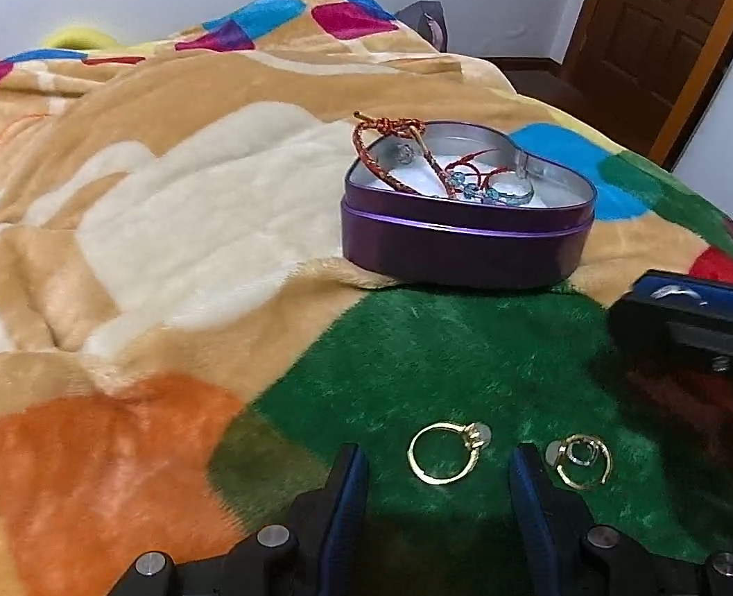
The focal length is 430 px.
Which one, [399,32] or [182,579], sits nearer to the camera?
[182,579]

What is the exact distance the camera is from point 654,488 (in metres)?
0.102

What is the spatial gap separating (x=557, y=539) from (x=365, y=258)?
0.116m

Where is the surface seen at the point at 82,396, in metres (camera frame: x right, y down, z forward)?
(-0.099, 0.029, 0.120)

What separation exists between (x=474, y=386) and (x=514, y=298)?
43 millimetres

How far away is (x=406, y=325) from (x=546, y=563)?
0.095 meters

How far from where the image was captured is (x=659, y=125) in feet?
4.569

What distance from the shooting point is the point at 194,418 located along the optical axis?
126mm

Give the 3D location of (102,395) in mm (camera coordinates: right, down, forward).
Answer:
(-93, 29, 124)

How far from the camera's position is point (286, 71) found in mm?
274

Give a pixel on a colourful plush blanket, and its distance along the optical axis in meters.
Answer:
(162,249), 0.181 meters

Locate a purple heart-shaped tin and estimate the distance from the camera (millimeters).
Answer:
(467, 242), 141 millimeters

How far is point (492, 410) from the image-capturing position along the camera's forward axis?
0.126 m

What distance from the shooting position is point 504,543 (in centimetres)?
9.7

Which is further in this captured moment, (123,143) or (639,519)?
(123,143)

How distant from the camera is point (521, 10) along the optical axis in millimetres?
1512

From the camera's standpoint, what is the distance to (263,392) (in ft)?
0.434

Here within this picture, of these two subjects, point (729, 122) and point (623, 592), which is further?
point (729, 122)

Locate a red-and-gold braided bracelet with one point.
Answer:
(394, 138)

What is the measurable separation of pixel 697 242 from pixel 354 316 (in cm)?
19.0
